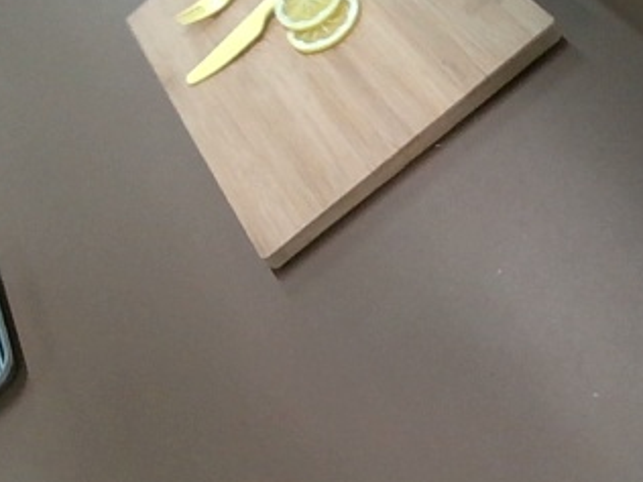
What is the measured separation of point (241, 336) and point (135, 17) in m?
0.35

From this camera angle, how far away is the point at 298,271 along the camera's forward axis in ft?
1.70

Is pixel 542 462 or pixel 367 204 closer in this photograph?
pixel 542 462

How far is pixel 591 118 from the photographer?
1.502ft

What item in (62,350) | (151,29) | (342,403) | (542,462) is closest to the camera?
(542,462)

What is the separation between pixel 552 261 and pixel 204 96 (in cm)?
31.8

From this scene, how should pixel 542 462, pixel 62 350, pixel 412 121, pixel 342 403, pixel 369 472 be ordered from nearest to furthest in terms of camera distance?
pixel 542 462 → pixel 369 472 → pixel 342 403 → pixel 412 121 → pixel 62 350

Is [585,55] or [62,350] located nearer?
[585,55]

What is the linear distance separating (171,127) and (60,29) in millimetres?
244

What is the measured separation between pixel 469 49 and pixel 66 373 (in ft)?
1.19

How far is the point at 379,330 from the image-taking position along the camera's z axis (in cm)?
46.5

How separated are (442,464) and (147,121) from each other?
40.5 cm

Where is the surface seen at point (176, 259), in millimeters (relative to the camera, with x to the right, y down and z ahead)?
(-103, 14, 583)

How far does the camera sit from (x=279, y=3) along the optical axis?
619 millimetres

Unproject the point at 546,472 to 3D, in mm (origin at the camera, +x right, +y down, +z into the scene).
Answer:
(111, 115, 373)

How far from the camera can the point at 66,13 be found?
83.0 centimetres

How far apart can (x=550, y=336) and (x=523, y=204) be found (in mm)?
87

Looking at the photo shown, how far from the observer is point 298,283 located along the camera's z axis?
0.51m

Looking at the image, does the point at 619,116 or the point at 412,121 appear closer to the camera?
the point at 619,116

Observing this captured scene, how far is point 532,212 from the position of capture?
1.473 feet

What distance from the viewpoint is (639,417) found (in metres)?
0.36

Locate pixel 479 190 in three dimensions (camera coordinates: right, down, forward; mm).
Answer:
(97, -31, 476)

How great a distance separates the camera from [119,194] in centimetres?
65.0
